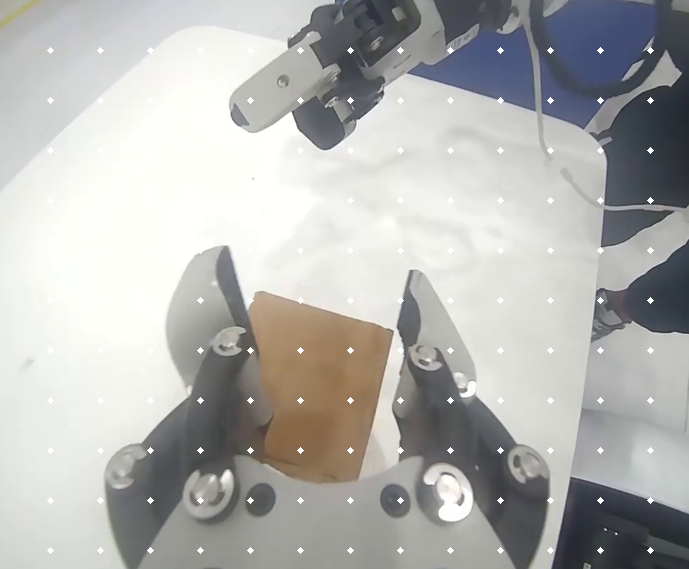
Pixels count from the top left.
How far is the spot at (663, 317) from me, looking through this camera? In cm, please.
Around 68.9 centimeters
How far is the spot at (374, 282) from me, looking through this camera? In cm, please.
Around 27.6 centimeters
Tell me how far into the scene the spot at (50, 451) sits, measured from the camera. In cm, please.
Around 21.7 centimeters
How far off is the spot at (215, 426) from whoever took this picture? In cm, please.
Around 7.1 centimeters
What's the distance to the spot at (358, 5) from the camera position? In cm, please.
Around 13.6 centimeters
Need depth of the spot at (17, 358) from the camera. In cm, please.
Around 24.3 centimeters
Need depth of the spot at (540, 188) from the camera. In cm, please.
Around 32.4 centimeters
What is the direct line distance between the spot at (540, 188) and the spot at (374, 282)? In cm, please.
Around 20.5 centimeters
